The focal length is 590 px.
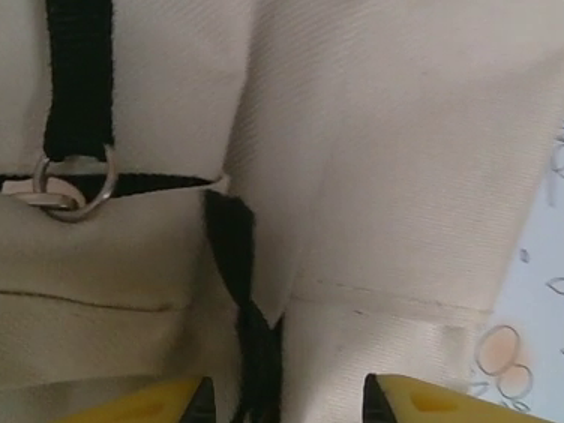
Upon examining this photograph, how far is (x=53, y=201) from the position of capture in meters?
0.082

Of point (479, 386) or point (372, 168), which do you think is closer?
point (372, 168)

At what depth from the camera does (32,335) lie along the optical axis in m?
0.087

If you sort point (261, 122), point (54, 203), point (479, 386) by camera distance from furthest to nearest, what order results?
point (479, 386) > point (261, 122) > point (54, 203)

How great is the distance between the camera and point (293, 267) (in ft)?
0.354

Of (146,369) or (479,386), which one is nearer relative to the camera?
(146,369)

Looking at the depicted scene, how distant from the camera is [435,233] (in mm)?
115

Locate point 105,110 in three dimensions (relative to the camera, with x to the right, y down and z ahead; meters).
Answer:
(-0.026, -0.015, 0.084)

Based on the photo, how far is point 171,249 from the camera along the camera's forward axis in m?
0.094

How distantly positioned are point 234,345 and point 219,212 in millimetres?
26

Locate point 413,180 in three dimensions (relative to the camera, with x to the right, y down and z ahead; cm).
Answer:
(2.5, -0.6, 11.2)

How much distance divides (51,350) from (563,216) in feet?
0.398

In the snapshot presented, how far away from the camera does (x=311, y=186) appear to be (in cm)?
10.6

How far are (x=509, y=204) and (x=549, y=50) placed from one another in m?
0.031

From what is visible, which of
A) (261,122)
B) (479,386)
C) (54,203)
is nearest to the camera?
(54,203)

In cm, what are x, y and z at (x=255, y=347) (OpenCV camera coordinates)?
(-0.5, 2.4, 10.3)

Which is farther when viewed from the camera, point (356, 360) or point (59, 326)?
point (356, 360)

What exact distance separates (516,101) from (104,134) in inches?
3.10

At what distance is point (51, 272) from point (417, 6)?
0.076 m

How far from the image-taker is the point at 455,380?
0.132 metres

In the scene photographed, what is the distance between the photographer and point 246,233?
0.096 meters

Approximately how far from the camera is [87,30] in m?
0.082
